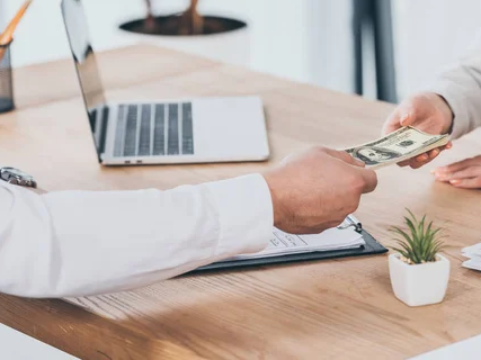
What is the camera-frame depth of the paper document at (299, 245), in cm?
215.8
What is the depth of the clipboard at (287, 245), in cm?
213.0
